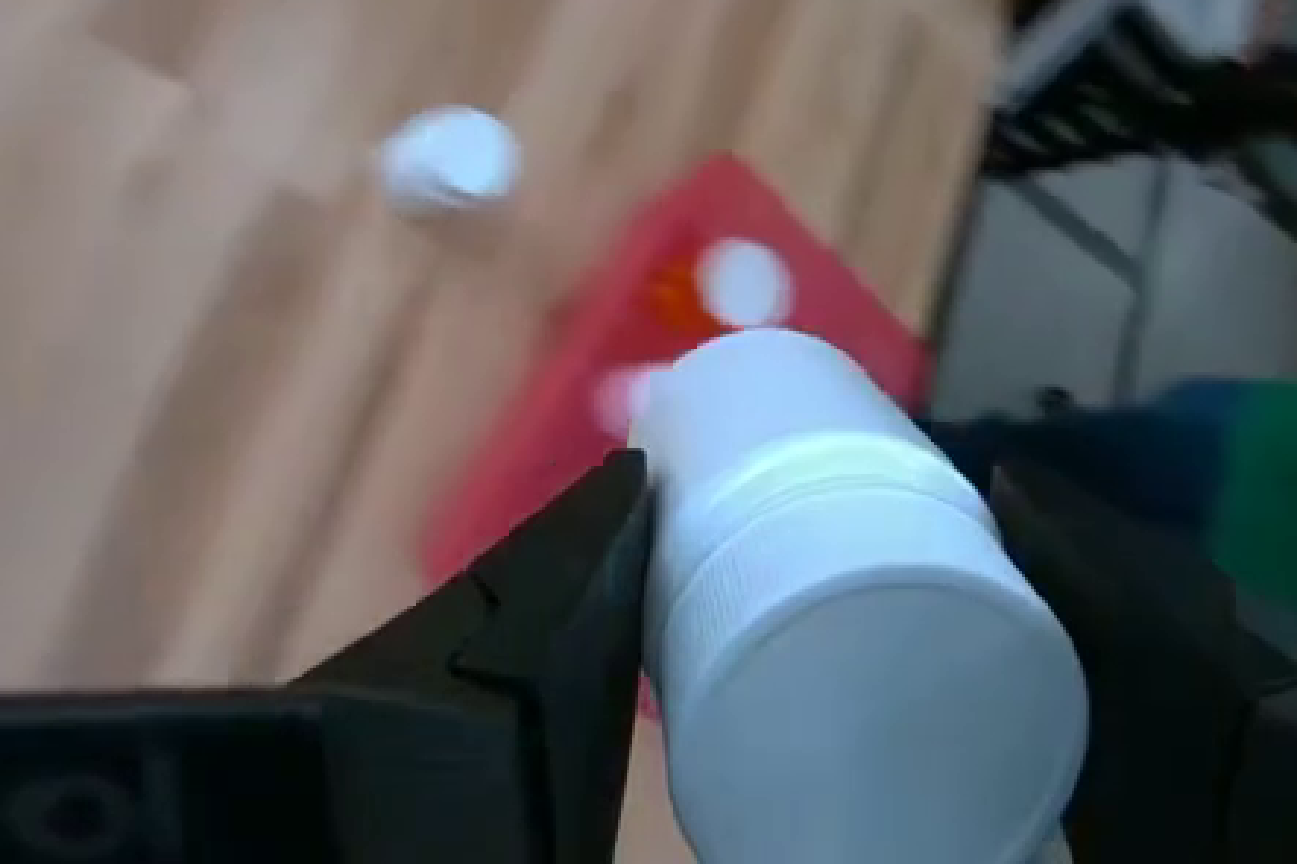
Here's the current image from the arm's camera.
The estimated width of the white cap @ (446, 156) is 4.0 cm.
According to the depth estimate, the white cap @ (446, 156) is 38.5 cm from the camera.
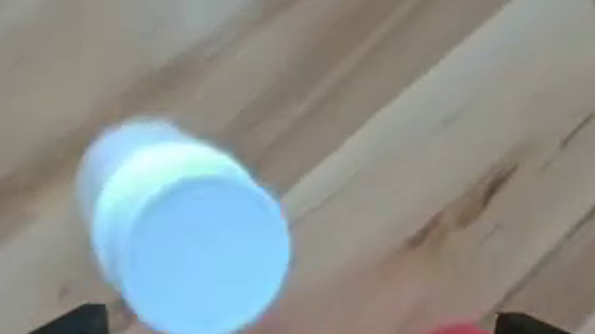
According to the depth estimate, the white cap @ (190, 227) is 12.5 cm from the camera.
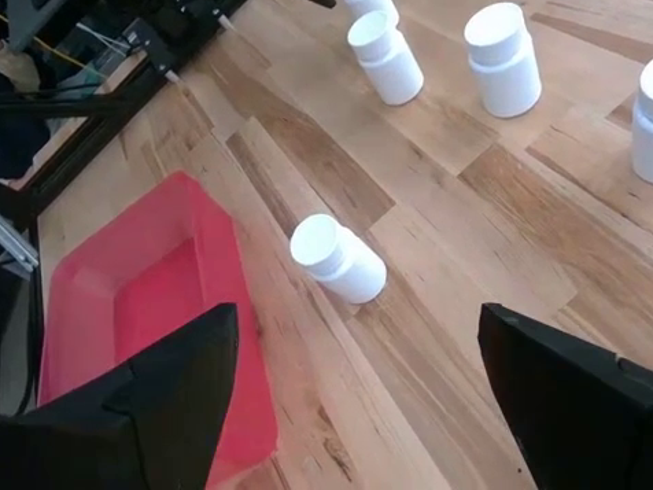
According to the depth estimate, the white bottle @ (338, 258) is 27.6 cm from the camera.
